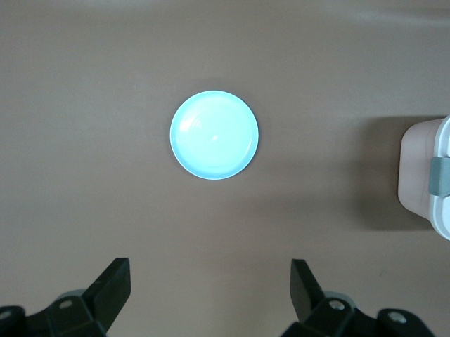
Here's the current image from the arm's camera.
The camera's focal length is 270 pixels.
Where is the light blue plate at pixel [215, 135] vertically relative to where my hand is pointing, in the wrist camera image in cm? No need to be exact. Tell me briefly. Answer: Approximately 10 cm up.
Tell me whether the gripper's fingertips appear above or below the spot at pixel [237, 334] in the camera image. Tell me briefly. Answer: The gripper's fingertips appear above the spot at pixel [237, 334] in the camera image.
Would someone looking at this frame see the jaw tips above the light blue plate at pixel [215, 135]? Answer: No.
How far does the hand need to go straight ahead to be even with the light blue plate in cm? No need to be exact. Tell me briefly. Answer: 43 cm ahead.
